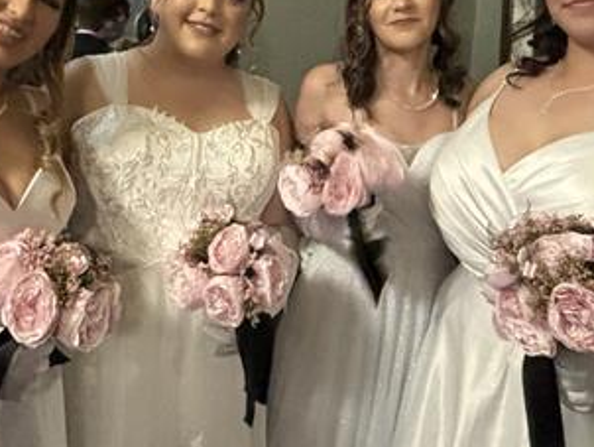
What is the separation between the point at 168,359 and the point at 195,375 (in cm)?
7

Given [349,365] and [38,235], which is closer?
[38,235]

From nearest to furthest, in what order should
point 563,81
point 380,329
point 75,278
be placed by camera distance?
1. point 75,278
2. point 563,81
3. point 380,329

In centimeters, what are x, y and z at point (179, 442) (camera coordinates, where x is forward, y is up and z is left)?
(168, -47, 26)

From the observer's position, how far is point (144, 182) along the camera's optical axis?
1626 millimetres

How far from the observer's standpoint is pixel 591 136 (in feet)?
4.46

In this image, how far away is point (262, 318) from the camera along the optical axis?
1.59 m

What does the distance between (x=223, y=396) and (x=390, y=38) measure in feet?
3.18

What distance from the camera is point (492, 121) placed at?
1.58 meters

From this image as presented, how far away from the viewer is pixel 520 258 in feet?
3.78

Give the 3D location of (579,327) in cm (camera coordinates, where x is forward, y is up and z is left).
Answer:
(110, -14, -40)

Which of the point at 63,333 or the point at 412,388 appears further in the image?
the point at 412,388

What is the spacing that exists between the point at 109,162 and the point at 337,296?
0.65 meters

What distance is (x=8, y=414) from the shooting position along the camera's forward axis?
56.7 inches

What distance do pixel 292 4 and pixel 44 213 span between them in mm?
1353

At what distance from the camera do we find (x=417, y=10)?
1.85 metres

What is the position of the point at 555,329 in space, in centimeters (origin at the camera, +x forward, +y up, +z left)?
(111, -15, -37)

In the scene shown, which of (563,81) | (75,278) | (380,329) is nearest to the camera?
(75,278)

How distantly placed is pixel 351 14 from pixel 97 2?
1492mm

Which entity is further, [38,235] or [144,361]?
[144,361]

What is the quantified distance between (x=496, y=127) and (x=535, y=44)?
0.27 meters

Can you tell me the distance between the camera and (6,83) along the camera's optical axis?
1.52 m

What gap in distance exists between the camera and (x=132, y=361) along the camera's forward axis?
1622 millimetres
